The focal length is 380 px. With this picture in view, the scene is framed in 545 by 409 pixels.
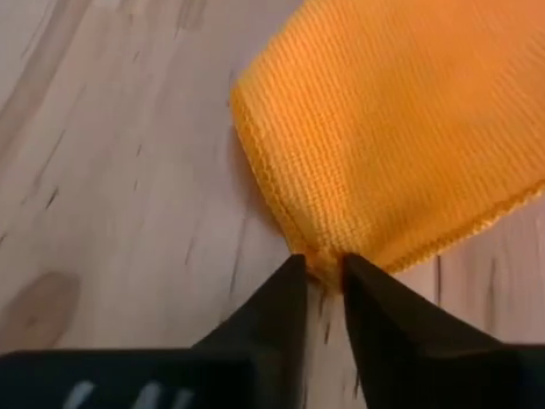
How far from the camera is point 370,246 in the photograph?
108 mm

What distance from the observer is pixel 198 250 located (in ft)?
0.364

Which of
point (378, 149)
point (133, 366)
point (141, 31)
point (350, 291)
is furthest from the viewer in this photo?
point (141, 31)

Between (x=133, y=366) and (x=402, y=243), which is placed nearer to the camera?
(x=133, y=366)

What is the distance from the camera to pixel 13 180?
0.113 metres

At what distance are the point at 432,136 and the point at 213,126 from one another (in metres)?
0.069

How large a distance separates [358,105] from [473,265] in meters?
0.064

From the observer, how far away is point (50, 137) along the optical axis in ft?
0.388

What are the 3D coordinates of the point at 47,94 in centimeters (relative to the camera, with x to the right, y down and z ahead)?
(-7.2, -3.5, 12.3)

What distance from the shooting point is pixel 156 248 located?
0.361 ft

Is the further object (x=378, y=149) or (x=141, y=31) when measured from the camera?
(x=141, y=31)

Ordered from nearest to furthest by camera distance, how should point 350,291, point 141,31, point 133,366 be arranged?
point 133,366 < point 350,291 < point 141,31

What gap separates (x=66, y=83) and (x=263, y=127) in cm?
6.7

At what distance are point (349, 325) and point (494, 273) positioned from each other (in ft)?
0.190

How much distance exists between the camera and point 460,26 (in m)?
0.106

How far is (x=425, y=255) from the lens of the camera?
10.4cm

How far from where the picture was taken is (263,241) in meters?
0.114

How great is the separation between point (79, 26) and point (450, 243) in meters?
0.141

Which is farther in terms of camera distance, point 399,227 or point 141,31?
point 141,31

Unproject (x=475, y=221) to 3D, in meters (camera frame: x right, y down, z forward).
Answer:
(0.055, 0.005, 0.098)

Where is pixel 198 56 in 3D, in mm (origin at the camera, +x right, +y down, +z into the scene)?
(-26, -53, 135)

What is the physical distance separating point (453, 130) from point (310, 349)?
0.241 feet

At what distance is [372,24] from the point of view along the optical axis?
0.374 ft
